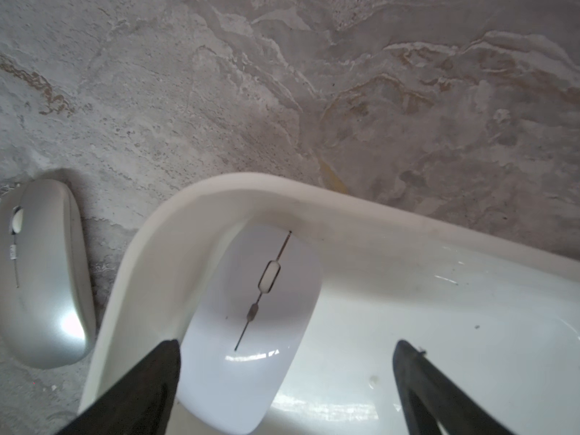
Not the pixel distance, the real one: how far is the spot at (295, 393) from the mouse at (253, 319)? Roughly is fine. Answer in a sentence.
From the spot at (295, 393) to the mouse at (253, 319) it is 2 inches.
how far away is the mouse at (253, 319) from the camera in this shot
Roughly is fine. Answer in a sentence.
From where the picture was taken, the mouse at (253, 319) is about 5 inches away.
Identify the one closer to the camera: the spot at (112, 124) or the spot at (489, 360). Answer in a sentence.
Of the spot at (112, 124) and the spot at (489, 360), the camera is closer to the spot at (489, 360).
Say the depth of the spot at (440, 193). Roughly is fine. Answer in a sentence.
The spot at (440, 193) is at a depth of 6 inches.
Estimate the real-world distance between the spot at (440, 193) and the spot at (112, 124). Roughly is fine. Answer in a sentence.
The actual distance between the spot at (440, 193) and the spot at (112, 124) is close to 9 inches.
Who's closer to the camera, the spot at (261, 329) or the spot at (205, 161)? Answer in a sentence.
Between the spot at (261, 329) and the spot at (205, 161), the one more in the foreground is the spot at (261, 329).
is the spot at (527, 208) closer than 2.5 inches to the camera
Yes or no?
no
